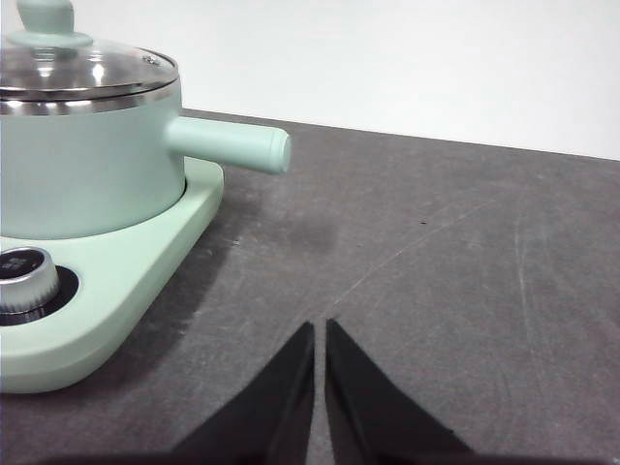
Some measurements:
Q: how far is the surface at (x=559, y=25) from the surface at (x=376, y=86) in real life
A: 26.3 cm
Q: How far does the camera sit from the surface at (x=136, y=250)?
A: 27.6 cm
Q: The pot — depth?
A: 26.7 cm
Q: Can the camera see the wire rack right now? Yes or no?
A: no
